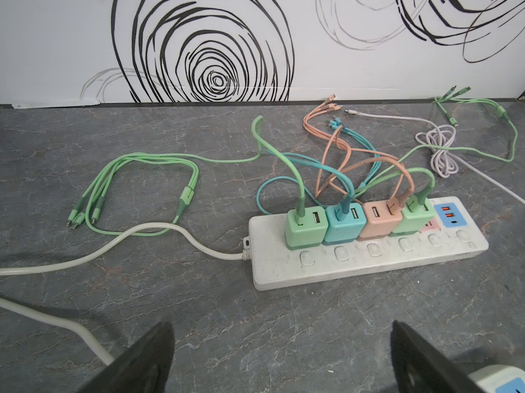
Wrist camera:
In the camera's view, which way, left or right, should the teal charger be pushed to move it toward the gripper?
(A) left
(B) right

(A) left

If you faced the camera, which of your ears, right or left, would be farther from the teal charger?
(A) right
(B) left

(A) right

